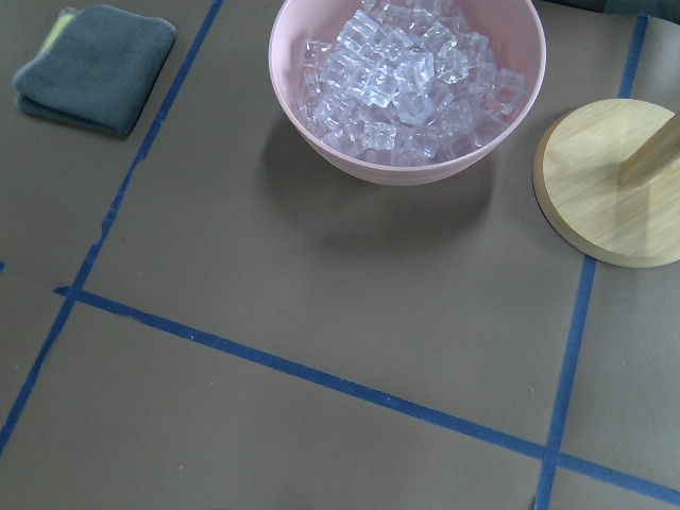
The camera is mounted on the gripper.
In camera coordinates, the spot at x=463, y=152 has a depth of 0.365 m.
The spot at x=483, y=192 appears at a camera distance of 0.418 m.
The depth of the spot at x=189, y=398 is 0.381 m.
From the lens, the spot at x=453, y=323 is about 0.387 m away.
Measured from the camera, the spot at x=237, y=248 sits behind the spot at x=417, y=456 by 0.055 m.
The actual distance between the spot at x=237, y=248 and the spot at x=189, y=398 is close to 0.126 m.
